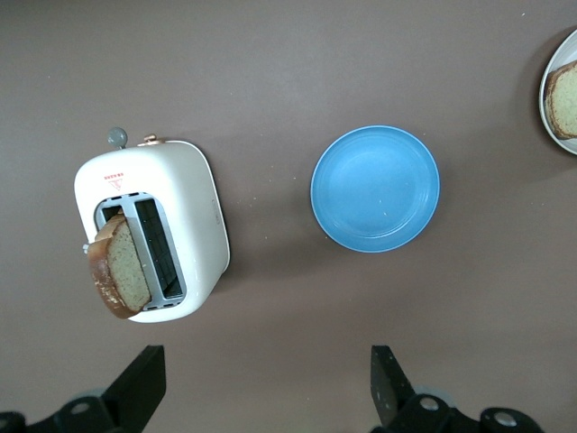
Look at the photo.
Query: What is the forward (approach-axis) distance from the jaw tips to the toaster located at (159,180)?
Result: ~24.8 centimeters
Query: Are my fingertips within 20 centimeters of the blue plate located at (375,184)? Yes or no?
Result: No
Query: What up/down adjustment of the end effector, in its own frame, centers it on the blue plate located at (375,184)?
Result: 8.4 centimeters up
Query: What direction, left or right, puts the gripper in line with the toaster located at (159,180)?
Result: Left
